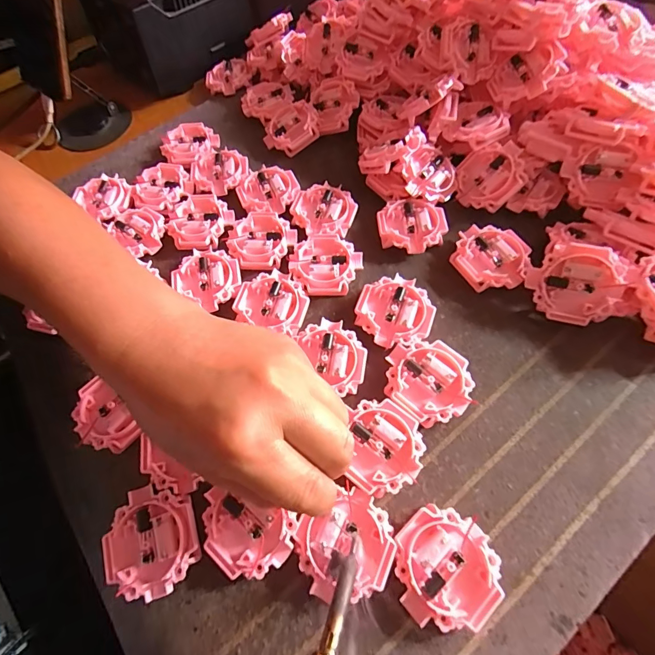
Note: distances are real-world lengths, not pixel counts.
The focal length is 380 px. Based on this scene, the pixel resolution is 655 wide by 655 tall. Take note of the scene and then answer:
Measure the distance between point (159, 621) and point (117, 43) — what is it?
1.659 ft

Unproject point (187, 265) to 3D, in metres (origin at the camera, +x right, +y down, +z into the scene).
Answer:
(-0.112, -0.050, 0.288)

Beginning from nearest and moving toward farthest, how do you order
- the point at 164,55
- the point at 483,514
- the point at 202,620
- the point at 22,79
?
the point at 202,620 → the point at 483,514 → the point at 164,55 → the point at 22,79

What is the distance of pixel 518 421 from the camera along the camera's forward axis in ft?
0.85

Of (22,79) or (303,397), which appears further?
(22,79)

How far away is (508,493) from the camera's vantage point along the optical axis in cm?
24.2

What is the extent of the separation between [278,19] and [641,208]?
1.247 ft

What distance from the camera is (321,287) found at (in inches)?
11.14

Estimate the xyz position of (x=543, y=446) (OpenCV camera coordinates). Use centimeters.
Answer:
(13.1, 7.2, 25.3)

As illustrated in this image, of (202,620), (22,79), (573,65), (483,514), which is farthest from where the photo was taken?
(22,79)

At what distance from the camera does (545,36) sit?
29.3 centimetres

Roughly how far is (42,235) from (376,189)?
25.3 centimetres

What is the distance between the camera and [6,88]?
41.1 centimetres

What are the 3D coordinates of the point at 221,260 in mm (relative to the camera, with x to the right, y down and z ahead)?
(-84, -53, 289)

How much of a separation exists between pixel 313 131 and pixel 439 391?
0.26m

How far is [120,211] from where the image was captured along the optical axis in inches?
12.37

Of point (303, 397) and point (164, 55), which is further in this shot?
point (164, 55)

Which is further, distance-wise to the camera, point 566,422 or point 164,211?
point 164,211

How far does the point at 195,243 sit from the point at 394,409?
19.8cm

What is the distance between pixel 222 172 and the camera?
330 mm

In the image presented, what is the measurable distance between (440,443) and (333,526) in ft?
0.27

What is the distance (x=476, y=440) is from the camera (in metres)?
0.25

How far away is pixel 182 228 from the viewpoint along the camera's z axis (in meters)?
0.30
